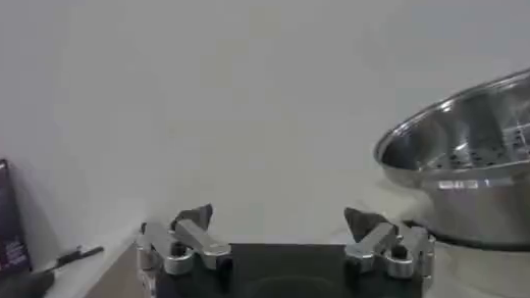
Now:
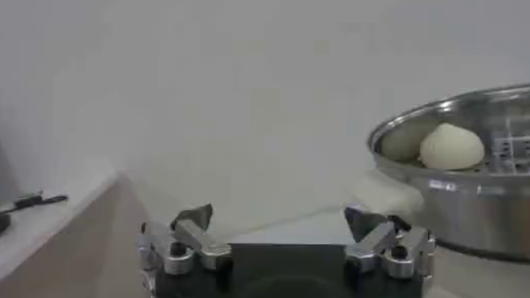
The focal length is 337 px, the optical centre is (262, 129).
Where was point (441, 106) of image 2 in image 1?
[443, 106]
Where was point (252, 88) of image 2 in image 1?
[262, 117]
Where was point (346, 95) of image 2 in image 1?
[353, 109]
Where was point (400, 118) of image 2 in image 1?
[404, 125]
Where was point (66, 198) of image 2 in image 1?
[102, 249]
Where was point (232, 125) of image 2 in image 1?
[249, 155]
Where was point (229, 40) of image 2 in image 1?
[233, 76]
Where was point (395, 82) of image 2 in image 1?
[400, 88]
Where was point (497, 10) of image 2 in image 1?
[487, 3]
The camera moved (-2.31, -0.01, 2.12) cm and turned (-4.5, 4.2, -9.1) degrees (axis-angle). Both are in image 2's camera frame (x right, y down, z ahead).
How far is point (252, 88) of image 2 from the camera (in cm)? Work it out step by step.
In image 1: (262, 117)
Lens distortion: small
Corrected for the turn = (262, 117) rotated by (4.5, -4.2, 9.1) degrees = (241, 89)
Disparity in x = 241 - 252 = -11 px
Pixels from centre = 241 - 262 = -21 px
Depth = (focal length * move right - pixels from centre * move ahead) / disparity = (337 * (-2.31) - (-21) * 2.12) / (-11) = (-778.47 - (-44.52)) / (-11) = -733.95 / (-11) = 66.7 cm
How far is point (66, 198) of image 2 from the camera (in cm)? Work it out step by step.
In image 1: (102, 249)
Lens distortion: small
Corrected for the turn = (102, 249) rotated by (4.5, -4.2, 9.1) degrees = (59, 195)
Disparity in x = 59 - 66 = -7 px, too small to triangulate
Depth ~ 60.4 cm
